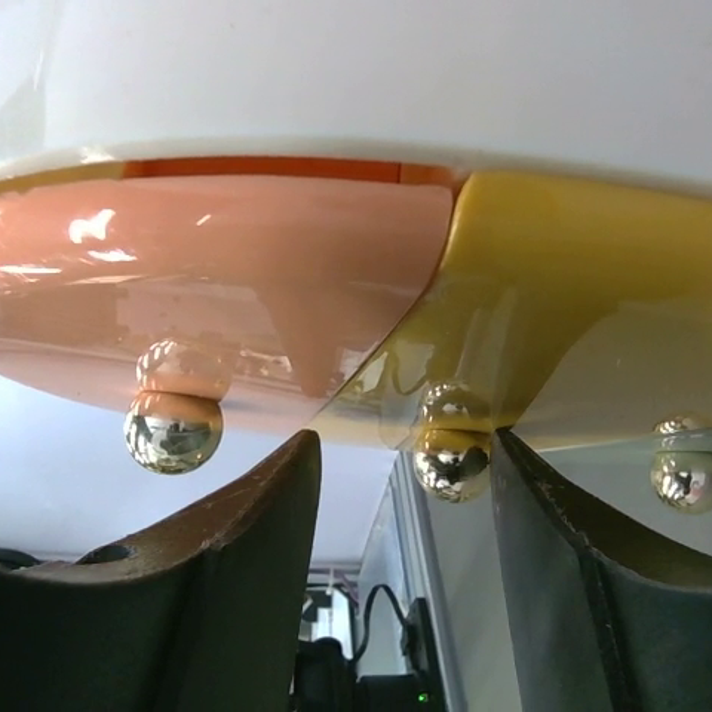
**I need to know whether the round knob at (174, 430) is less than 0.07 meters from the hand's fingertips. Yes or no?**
yes

